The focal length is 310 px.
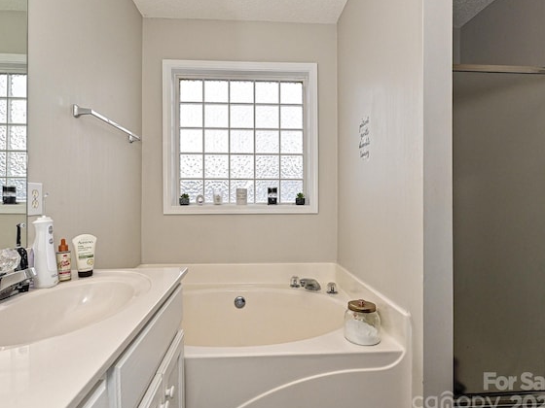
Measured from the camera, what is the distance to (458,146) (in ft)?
5.33

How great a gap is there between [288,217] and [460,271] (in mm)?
1129

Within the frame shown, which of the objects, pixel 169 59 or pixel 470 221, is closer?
pixel 470 221

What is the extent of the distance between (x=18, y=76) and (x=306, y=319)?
187 centimetres

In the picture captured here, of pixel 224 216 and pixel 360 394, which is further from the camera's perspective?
pixel 224 216

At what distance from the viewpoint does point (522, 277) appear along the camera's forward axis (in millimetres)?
1659

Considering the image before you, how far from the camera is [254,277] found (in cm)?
227

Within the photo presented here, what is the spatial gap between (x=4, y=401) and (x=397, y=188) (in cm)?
134

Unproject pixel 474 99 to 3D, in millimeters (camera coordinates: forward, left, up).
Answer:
(1600, -1056, 549)

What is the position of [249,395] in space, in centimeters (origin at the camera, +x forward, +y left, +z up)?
(128, 9, -78)

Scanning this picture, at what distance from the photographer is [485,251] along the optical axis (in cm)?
166

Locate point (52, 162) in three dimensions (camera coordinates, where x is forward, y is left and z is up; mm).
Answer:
(1222, 877, 166)

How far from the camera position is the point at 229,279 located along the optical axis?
2251 mm

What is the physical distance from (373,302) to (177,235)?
141cm

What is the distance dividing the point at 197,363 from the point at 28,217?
0.84 metres

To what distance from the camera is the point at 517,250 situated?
5.42ft

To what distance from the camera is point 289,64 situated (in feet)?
7.39

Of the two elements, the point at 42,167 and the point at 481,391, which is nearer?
the point at 42,167

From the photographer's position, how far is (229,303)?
2.09 meters

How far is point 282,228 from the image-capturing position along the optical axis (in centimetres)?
230

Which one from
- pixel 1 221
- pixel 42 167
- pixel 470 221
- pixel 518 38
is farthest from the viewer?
pixel 518 38

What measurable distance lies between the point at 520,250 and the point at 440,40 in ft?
4.00

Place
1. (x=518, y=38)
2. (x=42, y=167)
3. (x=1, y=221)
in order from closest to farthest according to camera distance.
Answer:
(x=1, y=221)
(x=42, y=167)
(x=518, y=38)
